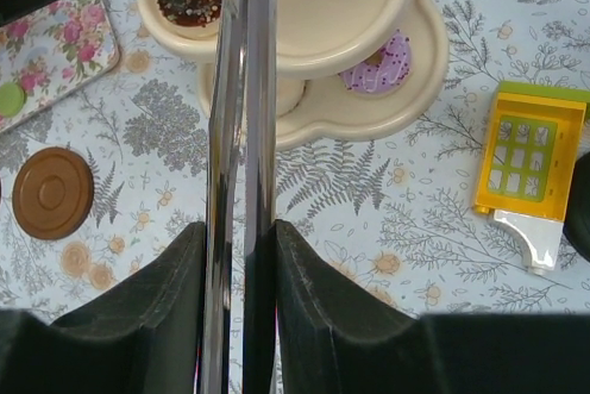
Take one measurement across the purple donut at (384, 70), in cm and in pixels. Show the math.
Physical size ≈ 6.0 cm
Opposite edges: (354, 91), (409, 49)
Size in the image = √((409 − 354)² + (91 − 49)²) = 69 px
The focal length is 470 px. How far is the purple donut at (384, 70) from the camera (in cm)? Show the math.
Depth = focal length × physical size ÷ size in the image = 470 × 6.0 ÷ 69 = 40.9 cm
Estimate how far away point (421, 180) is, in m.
0.424
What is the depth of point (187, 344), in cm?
9.6
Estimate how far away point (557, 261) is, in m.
0.379
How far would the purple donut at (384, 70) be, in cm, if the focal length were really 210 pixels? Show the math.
Depth = focal length × physical size ÷ size in the image = 210 × 6.0 ÷ 69 = 18.3 cm
